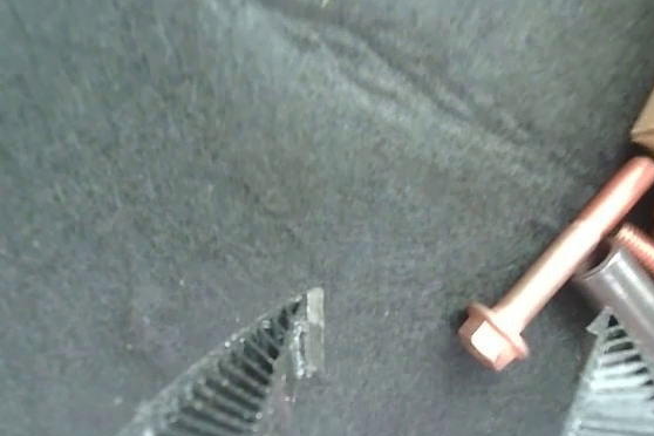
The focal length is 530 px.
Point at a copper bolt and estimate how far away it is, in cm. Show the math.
Location: (563, 261)
Edges: (478, 358), (606, 184)
Span in pixels = sqrt((606 - 478)**2 + (358 - 184)**2) = 216 px
Actual span ~ 6.0 cm
Distance from the camera = focal length * actual span / span in pixels = 530 * 6.0 / 216 = 14.7 cm
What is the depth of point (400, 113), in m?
0.140
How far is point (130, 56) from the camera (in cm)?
13.0
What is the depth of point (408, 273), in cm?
14.3
